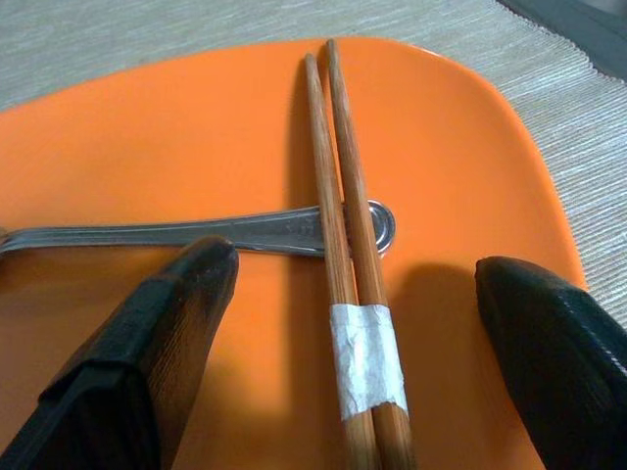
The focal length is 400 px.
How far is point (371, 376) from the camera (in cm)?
7.8
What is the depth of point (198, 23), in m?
0.220
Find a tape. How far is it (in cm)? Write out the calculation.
Position in the image: (367, 356)
Endpoints: (362, 306), (373, 407)
Size in pixels = √((373 - 362)² + (407 - 306)²) = 102 px
True size ≈ 2.1 cm
Distance = focal length × true size / size in pixels = 400 × 2.1 / 102 = 8.2 cm
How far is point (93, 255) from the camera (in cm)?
12.7
